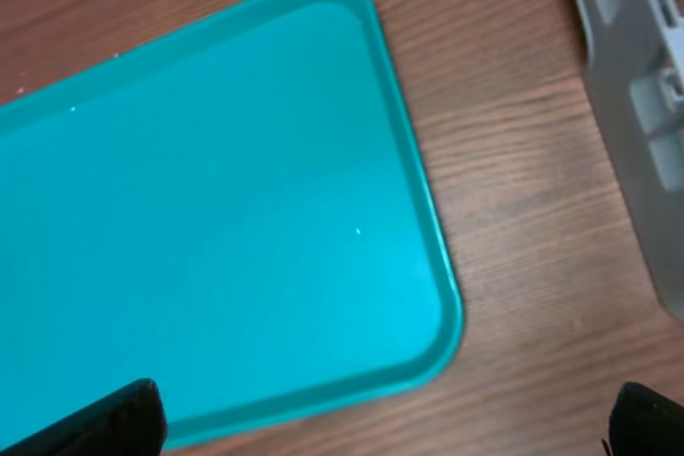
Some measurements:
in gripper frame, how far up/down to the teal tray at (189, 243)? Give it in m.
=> 0.082 meters down
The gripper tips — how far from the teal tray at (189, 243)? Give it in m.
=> ~0.300 meters
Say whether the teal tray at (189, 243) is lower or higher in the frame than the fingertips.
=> higher
